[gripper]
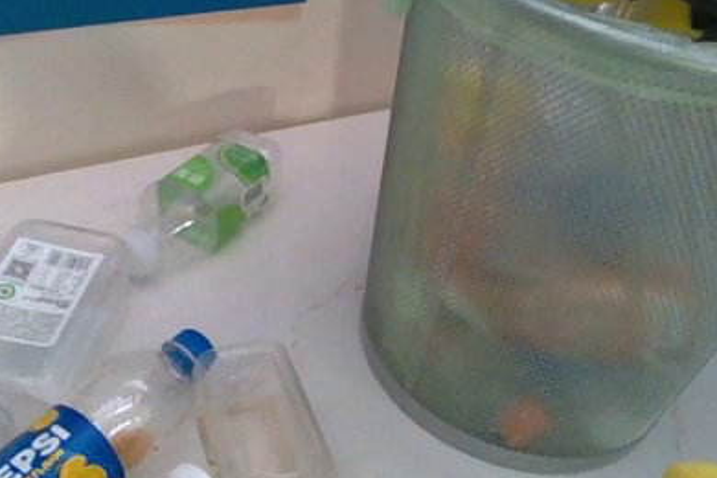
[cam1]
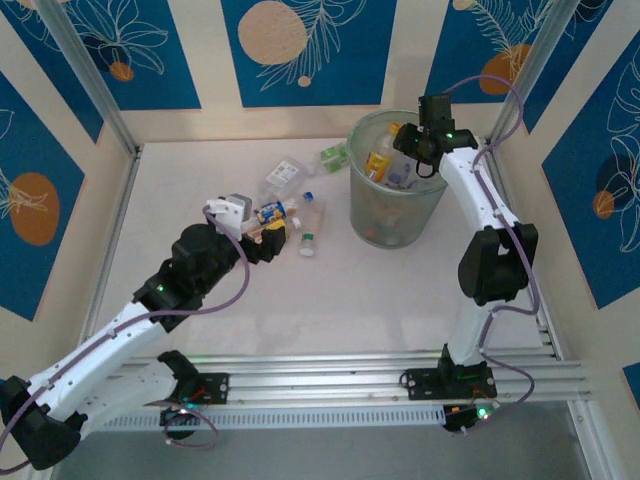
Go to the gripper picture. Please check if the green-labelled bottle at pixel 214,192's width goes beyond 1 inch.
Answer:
Yes
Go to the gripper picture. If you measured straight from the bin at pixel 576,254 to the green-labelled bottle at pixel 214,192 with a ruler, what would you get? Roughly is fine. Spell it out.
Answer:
Eleven inches
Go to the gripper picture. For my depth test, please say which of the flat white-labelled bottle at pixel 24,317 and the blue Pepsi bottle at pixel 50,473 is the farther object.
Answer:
The flat white-labelled bottle
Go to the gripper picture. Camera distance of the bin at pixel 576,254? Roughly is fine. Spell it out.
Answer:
Thirteen inches
